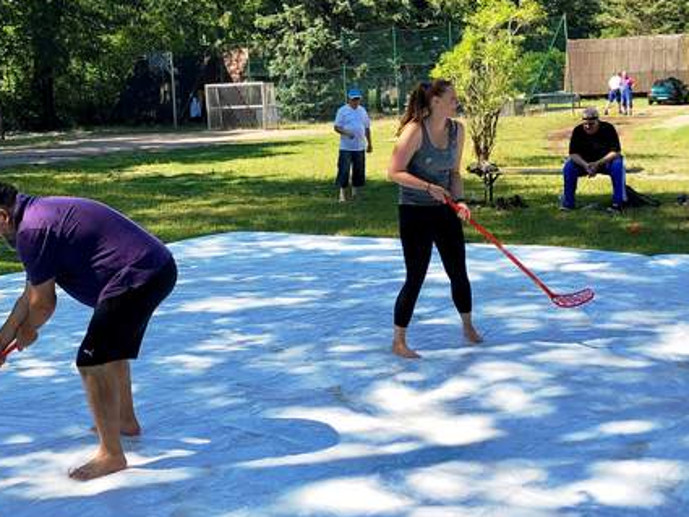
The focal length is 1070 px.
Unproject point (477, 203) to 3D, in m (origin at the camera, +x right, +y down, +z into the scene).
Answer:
(1.62, -0.67, 13.28)

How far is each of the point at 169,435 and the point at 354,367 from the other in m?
1.38

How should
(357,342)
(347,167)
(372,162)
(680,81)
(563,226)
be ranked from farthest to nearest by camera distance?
(680,81), (372,162), (347,167), (563,226), (357,342)

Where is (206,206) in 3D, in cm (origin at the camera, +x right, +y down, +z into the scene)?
(-184, -69, 1416)

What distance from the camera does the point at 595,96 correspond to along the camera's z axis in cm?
4365

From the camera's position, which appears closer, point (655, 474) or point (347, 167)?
point (655, 474)

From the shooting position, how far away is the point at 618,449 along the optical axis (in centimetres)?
461

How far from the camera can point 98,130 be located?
38.4 metres

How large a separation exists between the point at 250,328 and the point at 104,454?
2.60 m

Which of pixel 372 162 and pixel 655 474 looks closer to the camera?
pixel 655 474

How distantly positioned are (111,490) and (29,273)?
0.95m

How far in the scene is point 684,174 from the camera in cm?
1557

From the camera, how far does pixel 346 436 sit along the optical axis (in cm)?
482

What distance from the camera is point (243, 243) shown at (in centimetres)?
1064

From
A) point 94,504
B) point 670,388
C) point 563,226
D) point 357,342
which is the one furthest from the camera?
point 563,226

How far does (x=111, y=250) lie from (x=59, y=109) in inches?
1533

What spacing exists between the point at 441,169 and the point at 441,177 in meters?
0.05

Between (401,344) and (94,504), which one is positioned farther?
(401,344)

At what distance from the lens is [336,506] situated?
4.05 meters

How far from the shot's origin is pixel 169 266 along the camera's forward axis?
14.2 ft

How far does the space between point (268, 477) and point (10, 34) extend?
37581 mm

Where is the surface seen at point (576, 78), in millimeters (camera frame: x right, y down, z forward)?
(9245, -7206, 43760)

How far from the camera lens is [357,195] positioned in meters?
14.7
